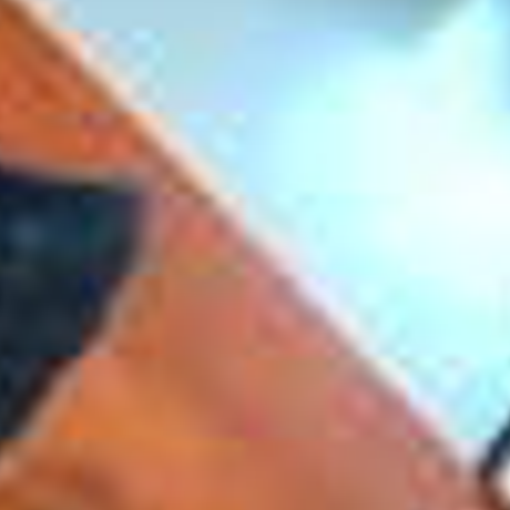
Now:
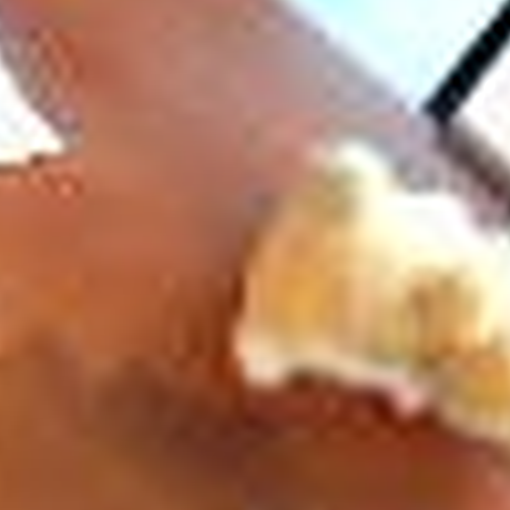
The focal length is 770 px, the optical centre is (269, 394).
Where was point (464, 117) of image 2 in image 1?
[505, 480]
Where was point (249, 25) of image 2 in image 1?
[365, 392]
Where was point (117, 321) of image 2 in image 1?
out of view
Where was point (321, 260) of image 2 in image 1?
out of view
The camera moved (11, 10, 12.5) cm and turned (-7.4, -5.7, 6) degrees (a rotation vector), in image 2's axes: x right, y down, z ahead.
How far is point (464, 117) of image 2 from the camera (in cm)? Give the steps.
Match in image 1: (505, 480)
Lens distortion: too large to triangulate
Depth by eye ~ 33.6 cm
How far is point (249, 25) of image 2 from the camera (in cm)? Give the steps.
Match in image 1: (365, 392)
Lens distortion: too large to triangulate
Depth by eye ~ 33.2 cm
